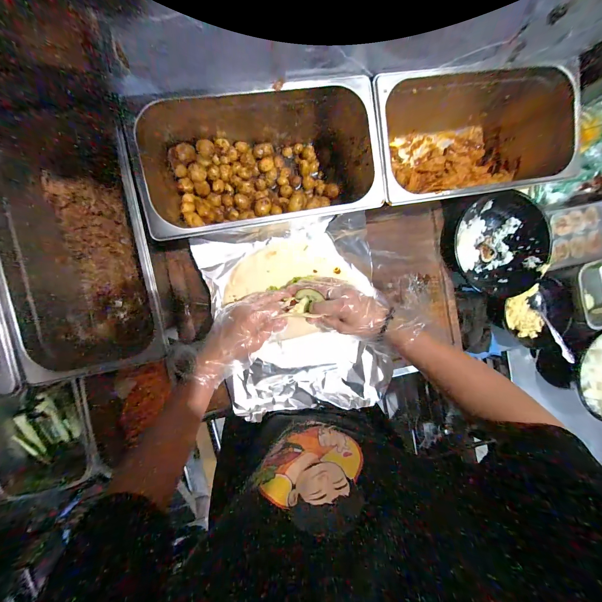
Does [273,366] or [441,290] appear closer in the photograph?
[273,366]

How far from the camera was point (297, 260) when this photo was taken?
462 millimetres

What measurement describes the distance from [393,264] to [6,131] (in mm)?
577

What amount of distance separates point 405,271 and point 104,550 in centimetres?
66.6

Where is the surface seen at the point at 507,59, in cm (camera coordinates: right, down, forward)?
(28.9, -33.8, 36.2)

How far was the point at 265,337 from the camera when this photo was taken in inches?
14.84

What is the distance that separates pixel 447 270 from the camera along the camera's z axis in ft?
1.636

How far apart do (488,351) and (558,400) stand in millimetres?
189

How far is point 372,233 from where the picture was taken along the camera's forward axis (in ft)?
1.592

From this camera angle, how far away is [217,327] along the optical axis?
0.377m

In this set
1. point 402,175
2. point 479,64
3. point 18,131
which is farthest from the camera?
point 402,175

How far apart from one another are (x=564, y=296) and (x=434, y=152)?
1.291ft

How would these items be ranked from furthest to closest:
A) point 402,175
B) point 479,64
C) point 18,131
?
point 402,175 > point 479,64 > point 18,131

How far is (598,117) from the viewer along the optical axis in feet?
1.358

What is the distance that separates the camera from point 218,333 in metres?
0.372

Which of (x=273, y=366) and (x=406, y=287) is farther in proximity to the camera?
(x=406, y=287)

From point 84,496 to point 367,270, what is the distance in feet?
1.912

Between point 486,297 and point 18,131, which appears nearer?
point 18,131

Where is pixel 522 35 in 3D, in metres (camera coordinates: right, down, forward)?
(0.285, -0.342, 0.333)

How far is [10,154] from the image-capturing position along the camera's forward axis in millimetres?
320

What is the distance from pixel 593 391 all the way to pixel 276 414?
615 millimetres

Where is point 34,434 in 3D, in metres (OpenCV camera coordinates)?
(-0.429, 0.215, 0.416)

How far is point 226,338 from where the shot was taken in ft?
1.192
